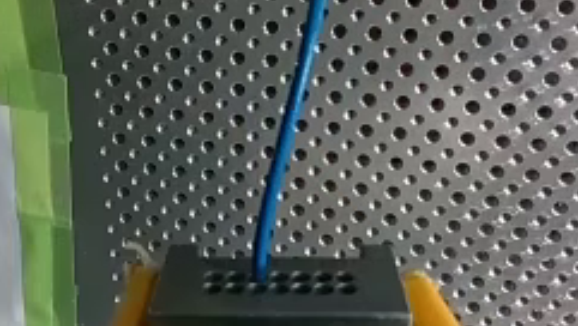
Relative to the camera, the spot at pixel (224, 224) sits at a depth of 48.6 cm.
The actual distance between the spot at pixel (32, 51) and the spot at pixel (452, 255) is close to 29.9 cm.
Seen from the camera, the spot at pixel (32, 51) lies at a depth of 45.5 cm.
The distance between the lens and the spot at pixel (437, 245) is 46.8 cm.
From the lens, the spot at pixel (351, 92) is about 43.4 cm away.
